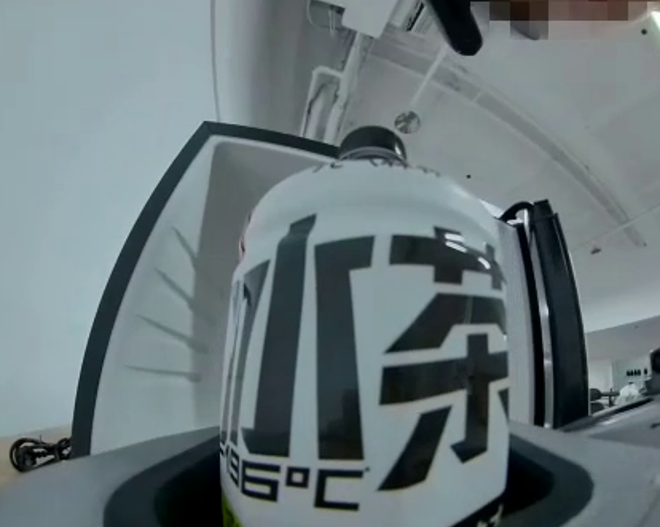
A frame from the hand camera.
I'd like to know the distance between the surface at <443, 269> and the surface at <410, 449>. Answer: Somewhere around 0.056 m.
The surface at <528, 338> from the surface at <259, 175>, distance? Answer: Close to 0.343 m.
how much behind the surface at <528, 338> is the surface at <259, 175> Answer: Depth difference is 0.073 m.
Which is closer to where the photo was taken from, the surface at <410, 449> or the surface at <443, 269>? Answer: The nearer one is the surface at <410, 449>.
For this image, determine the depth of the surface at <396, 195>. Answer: 0.084 m from the camera.
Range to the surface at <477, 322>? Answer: Looks like 0.067 m.
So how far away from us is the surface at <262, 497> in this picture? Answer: Around 0.055 m.
